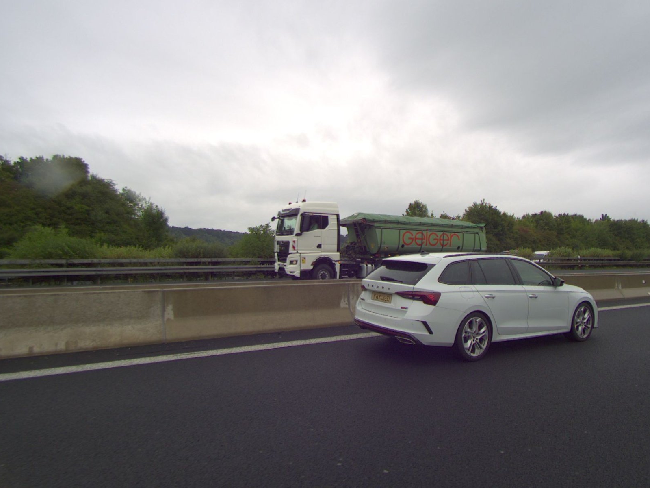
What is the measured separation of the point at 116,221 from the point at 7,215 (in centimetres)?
925

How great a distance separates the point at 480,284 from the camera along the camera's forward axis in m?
5.59

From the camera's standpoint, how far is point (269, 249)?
23706 millimetres

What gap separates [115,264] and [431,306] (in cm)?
1969

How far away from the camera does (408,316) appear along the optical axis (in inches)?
195

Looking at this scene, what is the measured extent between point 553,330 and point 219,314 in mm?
5558

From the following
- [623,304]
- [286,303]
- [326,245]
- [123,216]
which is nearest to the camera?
[286,303]

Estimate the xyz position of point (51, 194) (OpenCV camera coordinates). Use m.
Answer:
(-27.00, -4.71, 40.41)

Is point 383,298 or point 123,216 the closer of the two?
point 383,298

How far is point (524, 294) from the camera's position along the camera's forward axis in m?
6.02

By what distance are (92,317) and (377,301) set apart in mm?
4292

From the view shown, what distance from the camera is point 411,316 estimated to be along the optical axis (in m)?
4.93

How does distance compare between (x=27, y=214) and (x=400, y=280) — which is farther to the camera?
(x=27, y=214)

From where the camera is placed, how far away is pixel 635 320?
838 cm

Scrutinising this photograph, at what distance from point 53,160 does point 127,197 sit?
8.74 m

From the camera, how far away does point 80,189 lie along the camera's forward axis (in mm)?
41859

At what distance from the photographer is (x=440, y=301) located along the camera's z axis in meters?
5.17

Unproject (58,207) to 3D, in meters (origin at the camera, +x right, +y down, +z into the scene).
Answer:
(-25.97, -3.43, 39.84)

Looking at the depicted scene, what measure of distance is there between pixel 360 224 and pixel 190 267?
9.64 meters

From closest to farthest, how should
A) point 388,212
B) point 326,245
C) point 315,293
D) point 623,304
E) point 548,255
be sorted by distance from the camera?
point 315,293 → point 623,304 → point 326,245 → point 388,212 → point 548,255

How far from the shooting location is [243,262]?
77.3ft

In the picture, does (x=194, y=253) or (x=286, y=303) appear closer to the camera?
(x=286, y=303)

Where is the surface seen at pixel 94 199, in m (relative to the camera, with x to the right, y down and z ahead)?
(-24.55, -4.55, 43.43)
